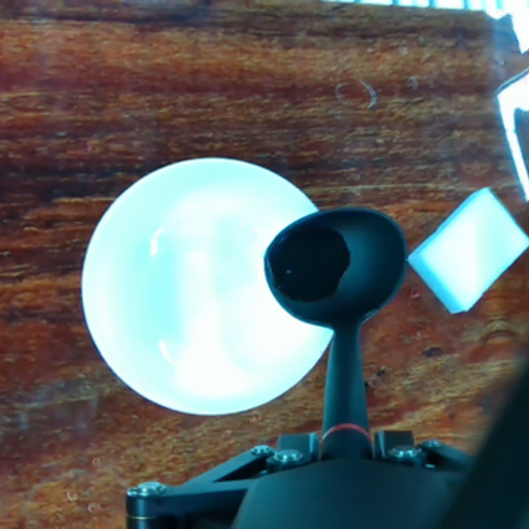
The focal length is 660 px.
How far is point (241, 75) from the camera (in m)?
0.583
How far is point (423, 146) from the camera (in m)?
0.642
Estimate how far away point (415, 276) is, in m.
0.622
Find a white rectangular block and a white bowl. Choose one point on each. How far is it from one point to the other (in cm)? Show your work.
White rectangular block: pixel (478, 243), depth ~ 61.8 cm
White bowl: pixel (200, 340), depth ~ 53.7 cm
Gap in the image plane ~ 25.4 cm
Depth gap = 61.8 - 53.7 = 8.1 cm
Straight-line distance = sqrt(gap in the image plane**2 + depth gap**2) = sqrt(25.4**2 + 8.1**2) = 26.7 cm
